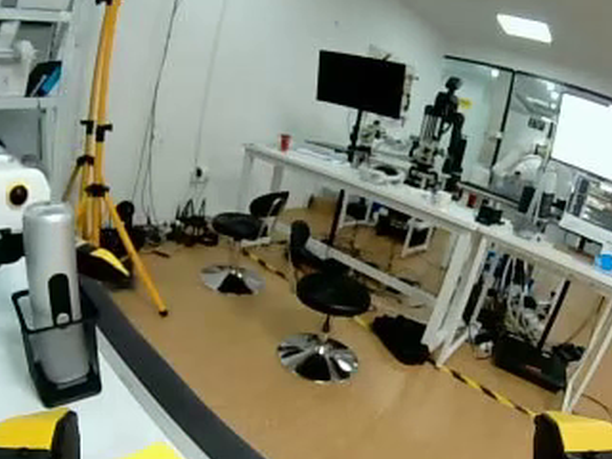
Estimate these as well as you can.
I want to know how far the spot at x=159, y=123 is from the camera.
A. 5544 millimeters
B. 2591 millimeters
B
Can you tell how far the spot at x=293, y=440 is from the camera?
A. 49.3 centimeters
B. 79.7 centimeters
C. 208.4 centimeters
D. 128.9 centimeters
D
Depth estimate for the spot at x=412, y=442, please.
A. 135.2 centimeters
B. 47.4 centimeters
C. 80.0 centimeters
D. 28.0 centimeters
A
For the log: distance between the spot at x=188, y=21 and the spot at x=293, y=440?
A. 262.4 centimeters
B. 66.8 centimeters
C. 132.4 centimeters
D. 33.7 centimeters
A
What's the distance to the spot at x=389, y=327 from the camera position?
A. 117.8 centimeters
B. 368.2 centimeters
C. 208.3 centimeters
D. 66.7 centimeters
C
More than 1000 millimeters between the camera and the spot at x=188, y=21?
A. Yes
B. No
A
